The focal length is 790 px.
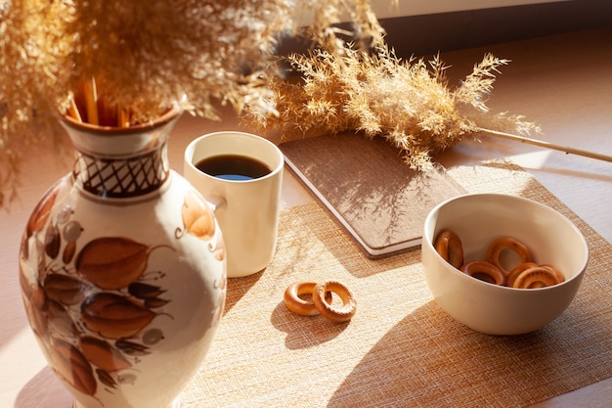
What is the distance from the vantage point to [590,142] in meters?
1.18

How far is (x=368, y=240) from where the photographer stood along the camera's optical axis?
0.92 metres

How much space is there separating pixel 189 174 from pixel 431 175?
0.37 meters

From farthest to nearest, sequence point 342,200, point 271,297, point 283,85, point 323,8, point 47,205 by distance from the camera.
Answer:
point 283,85
point 342,200
point 271,297
point 47,205
point 323,8

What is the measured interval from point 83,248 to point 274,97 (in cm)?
61

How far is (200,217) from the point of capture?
23.4 inches

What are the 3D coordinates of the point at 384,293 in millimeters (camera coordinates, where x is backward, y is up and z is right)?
(-853, -96, 85)

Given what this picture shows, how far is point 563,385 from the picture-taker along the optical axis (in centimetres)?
75

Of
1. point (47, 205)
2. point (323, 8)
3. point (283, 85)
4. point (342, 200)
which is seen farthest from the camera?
point (283, 85)

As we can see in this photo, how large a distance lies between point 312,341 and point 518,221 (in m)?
0.26

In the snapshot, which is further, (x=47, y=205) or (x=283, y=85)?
(x=283, y=85)

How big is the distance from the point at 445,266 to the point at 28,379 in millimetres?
398

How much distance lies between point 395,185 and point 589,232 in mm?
244

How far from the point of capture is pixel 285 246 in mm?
913

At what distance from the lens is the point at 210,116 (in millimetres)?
467

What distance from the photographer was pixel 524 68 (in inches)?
54.6

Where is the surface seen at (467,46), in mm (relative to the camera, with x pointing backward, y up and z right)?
(-1511, 300, 309)

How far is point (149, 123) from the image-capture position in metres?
0.52

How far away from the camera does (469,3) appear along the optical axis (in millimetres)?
1354

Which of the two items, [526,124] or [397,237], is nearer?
[397,237]

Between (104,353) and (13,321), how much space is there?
0.83 feet

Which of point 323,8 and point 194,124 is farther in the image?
point 194,124

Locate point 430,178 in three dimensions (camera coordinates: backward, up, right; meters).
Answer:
(-1.05, 0.03, 0.16)
